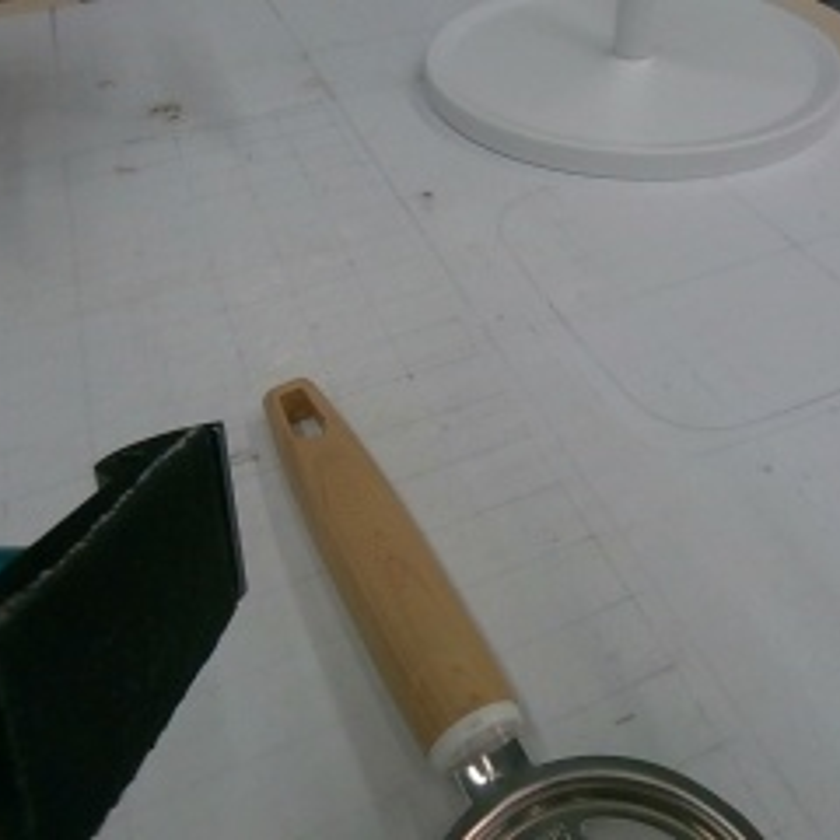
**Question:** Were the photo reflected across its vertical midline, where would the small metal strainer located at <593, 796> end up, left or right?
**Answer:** left

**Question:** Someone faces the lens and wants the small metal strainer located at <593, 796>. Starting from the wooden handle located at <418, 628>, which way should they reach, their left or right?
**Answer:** left

